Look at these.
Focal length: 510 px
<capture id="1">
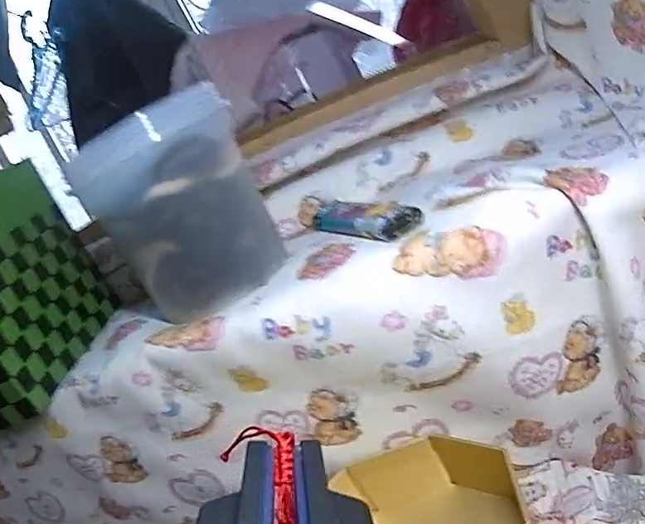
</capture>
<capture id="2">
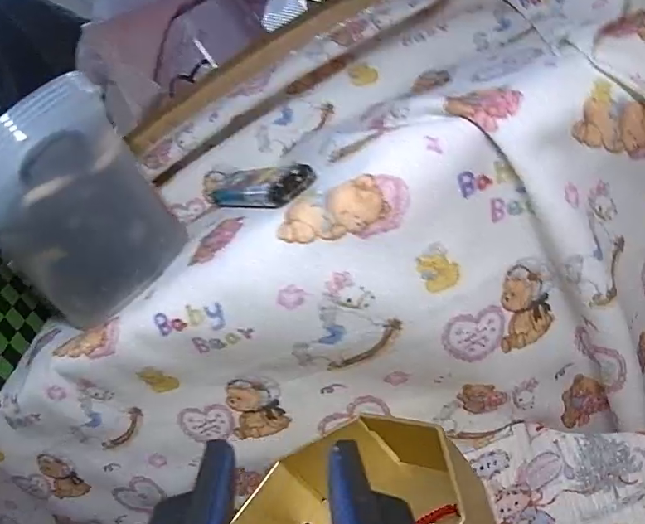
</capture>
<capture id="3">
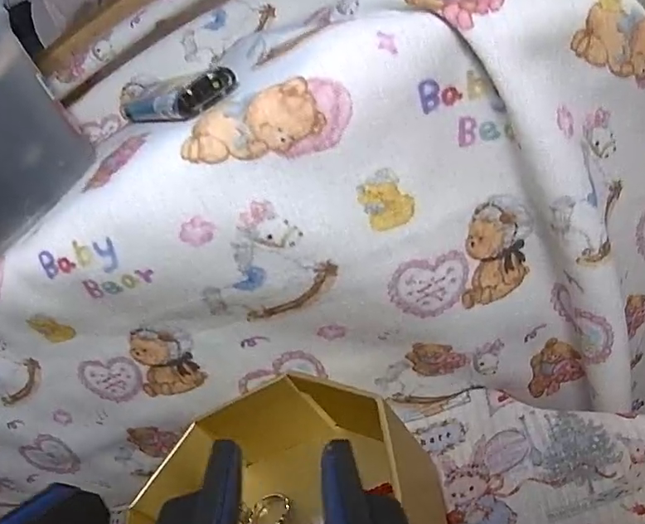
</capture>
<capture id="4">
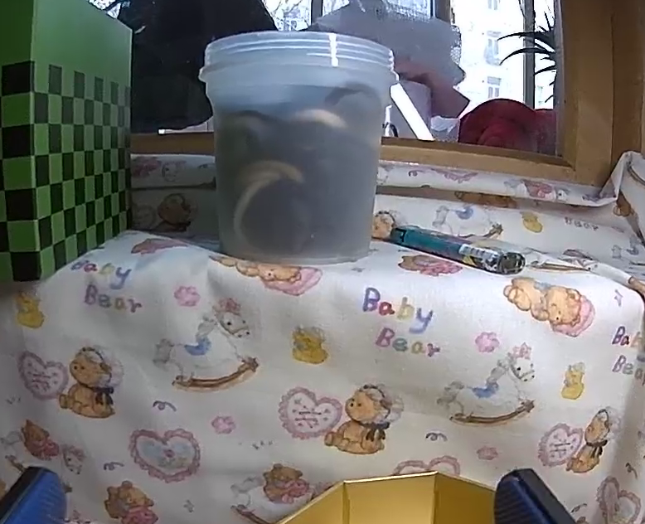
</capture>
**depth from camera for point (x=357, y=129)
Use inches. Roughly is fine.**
9 inches

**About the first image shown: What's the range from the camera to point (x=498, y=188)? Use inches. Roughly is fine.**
9 inches

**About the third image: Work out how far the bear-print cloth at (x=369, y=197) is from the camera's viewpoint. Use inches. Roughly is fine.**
6 inches

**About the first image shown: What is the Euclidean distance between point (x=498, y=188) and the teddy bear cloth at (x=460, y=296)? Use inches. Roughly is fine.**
2 inches

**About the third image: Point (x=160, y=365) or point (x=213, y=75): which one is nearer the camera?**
Point (x=213, y=75)

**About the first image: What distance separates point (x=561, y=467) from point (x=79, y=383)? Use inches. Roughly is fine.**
11 inches

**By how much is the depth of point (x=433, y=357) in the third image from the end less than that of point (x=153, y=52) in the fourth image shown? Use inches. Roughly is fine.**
15 inches

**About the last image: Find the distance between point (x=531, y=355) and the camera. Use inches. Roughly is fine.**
9 inches

